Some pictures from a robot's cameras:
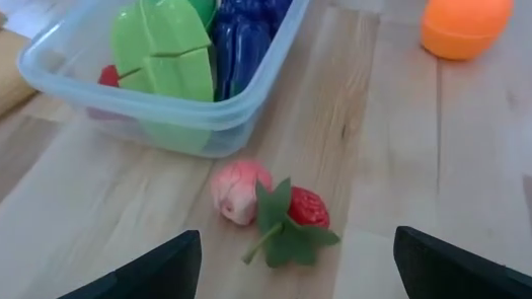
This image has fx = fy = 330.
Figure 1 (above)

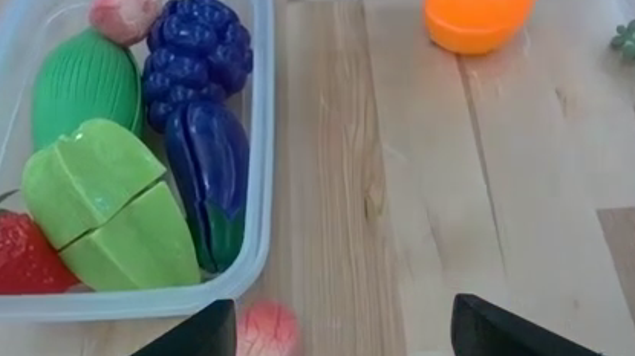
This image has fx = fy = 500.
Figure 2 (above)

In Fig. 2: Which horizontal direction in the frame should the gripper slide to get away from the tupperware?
Right.
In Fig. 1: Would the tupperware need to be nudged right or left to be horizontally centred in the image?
Right.
